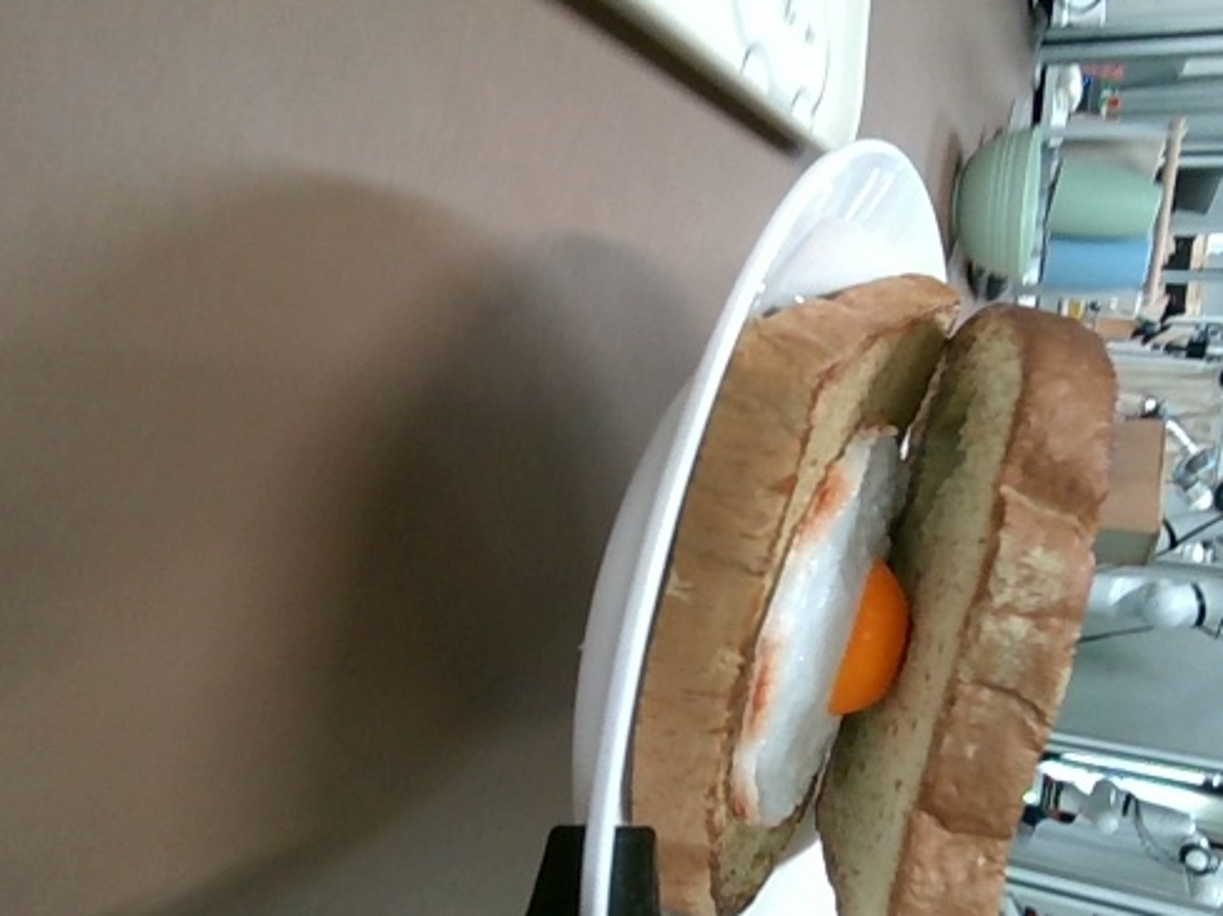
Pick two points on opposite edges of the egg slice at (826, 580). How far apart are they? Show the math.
Actual size ~ 7.6 cm
Edges: (758, 821), (869, 429)
Size in pixels = sqrt((869 - 758)**2 + (821 - 429)**2) = 407 px
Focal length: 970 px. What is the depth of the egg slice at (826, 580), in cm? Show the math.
Distance = focal length * actual size / size in pixels = 970 * 7.6 / 407 = 18.1 cm
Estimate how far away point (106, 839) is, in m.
0.13
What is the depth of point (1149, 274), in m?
1.05
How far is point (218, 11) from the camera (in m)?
0.13
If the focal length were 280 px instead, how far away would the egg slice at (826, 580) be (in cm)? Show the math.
Distance = focal length * actual size / size in pixels = 280 * 7.6 / 407 = 5.2 cm
